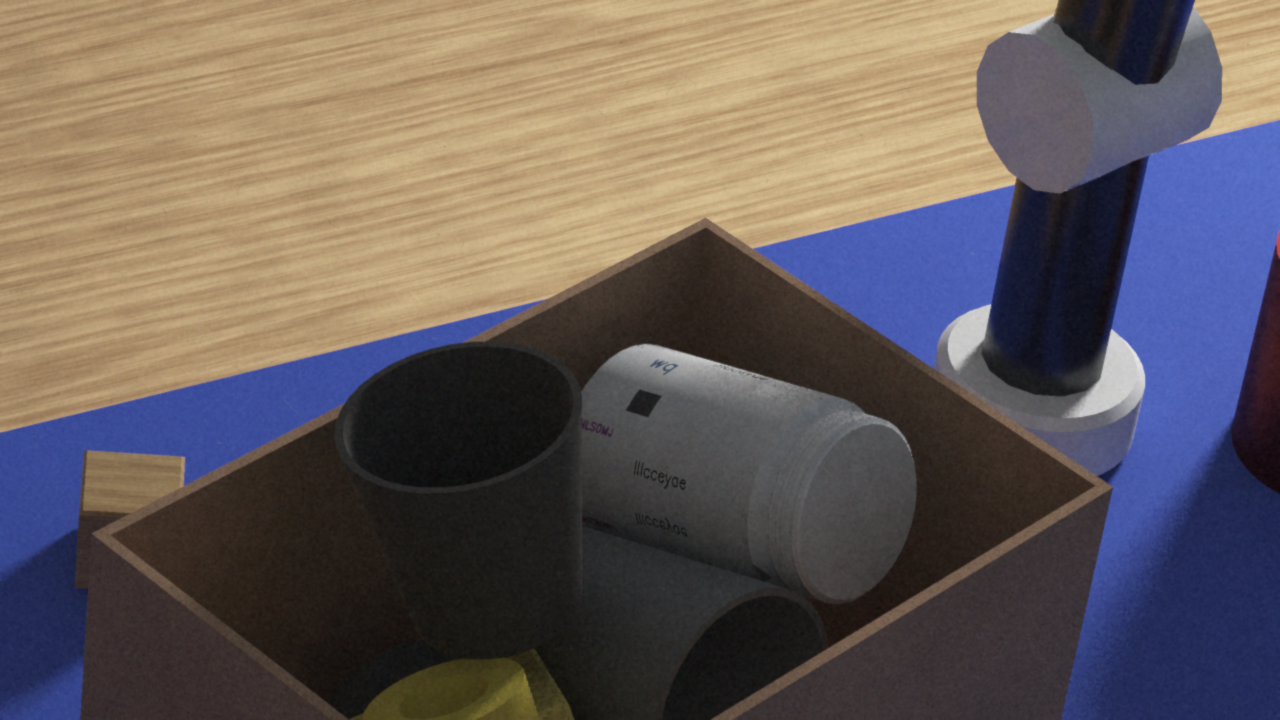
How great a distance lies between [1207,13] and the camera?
3.86m

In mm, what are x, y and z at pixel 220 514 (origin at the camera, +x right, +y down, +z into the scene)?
(-144, 53, 1682)

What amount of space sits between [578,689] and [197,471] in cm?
28.5

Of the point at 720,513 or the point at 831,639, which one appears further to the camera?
the point at 831,639

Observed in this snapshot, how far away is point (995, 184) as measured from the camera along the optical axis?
3.64m

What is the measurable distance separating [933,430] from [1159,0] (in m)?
0.21

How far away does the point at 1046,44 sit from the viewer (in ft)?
6.19

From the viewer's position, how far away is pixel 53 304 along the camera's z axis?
339.3 cm

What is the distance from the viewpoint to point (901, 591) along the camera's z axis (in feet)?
5.97

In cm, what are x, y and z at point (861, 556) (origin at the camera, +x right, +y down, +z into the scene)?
(7.8, 6.9, 173.0)

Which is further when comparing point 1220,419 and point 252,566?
point 1220,419

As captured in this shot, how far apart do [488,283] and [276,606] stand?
5.709 ft

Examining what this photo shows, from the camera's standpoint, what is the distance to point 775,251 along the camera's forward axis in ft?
6.91

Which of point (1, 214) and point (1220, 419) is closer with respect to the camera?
point (1220, 419)

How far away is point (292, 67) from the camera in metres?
3.66

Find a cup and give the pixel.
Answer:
(660, 625)

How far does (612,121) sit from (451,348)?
6.462 feet

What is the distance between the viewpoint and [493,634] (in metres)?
1.67
